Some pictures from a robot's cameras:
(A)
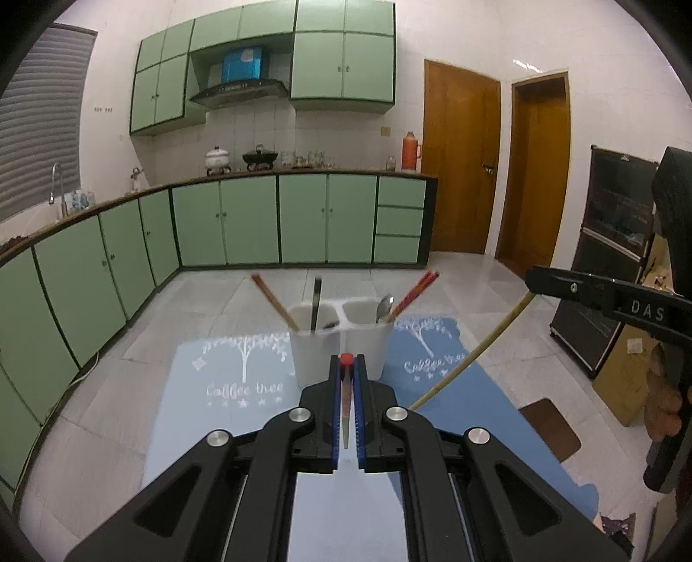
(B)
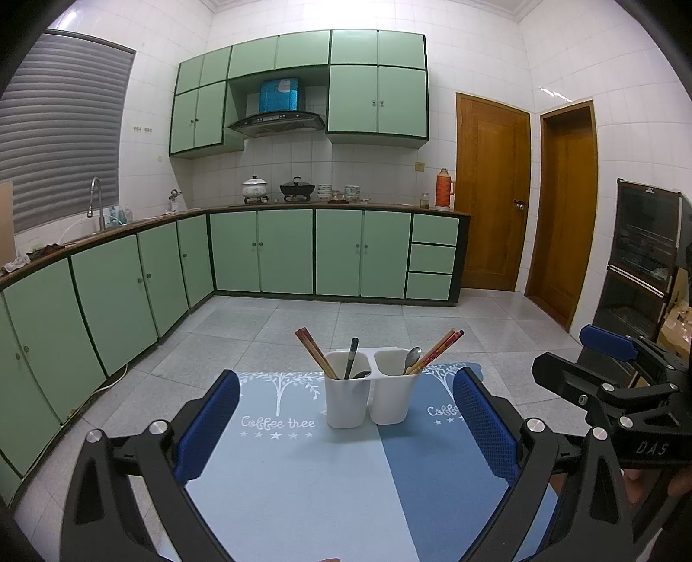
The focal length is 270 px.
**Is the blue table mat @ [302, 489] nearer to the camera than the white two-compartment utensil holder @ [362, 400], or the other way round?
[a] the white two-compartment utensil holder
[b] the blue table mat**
b

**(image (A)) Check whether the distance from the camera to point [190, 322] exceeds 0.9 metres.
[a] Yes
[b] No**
a

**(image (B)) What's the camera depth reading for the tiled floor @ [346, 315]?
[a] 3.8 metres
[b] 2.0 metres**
b

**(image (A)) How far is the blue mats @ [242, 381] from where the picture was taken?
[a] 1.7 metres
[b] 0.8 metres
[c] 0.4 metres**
c

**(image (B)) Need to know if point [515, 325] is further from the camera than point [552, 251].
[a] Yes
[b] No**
b

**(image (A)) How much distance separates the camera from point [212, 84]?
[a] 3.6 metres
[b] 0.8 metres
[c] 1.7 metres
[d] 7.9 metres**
c

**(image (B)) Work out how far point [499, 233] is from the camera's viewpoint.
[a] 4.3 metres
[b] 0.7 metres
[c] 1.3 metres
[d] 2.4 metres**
d

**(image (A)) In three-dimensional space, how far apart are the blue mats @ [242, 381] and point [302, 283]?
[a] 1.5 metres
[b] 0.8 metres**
a

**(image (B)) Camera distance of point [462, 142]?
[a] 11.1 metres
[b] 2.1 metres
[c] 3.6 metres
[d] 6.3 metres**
b

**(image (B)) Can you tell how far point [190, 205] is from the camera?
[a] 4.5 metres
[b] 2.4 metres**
b

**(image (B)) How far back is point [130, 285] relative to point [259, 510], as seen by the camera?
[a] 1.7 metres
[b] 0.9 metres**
b

